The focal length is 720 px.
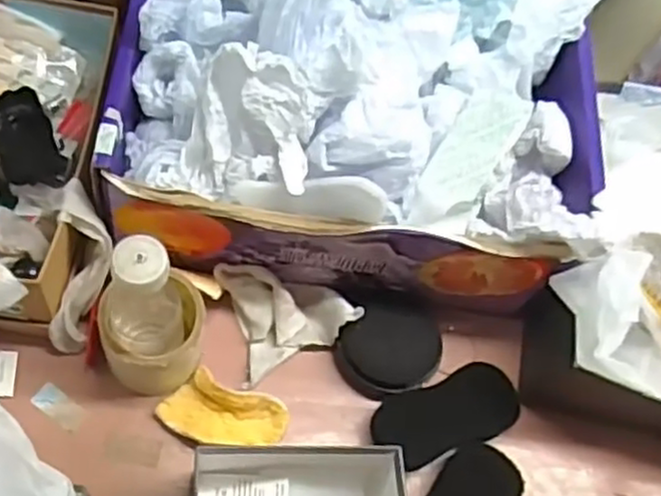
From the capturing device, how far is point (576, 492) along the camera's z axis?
0.654 metres

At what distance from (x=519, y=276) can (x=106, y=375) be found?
14.53 inches

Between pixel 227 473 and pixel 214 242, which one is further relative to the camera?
pixel 214 242

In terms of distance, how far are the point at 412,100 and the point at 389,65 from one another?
3.7cm

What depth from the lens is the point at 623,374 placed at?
0.591 metres

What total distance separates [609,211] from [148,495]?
554 millimetres

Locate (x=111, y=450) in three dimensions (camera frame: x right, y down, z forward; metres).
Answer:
(-0.188, 0.174, 0.586)

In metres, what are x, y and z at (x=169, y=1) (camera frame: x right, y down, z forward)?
(-0.133, -0.198, 0.599)

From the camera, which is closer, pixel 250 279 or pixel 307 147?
pixel 307 147

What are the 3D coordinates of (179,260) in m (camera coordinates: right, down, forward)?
(-0.137, 0.011, 0.643)

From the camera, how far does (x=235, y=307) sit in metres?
0.658

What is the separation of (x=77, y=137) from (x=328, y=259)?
25.7 cm

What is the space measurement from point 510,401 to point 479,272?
11.6 centimetres

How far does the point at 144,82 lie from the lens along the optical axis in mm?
611

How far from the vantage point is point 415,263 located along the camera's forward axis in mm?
626

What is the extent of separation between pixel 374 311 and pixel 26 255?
30.5cm

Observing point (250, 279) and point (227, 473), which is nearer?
point (227, 473)

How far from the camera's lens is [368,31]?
0.625m

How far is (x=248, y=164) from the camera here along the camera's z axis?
584 millimetres

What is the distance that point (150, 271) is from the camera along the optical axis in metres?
0.477

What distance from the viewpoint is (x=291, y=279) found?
0.665 meters
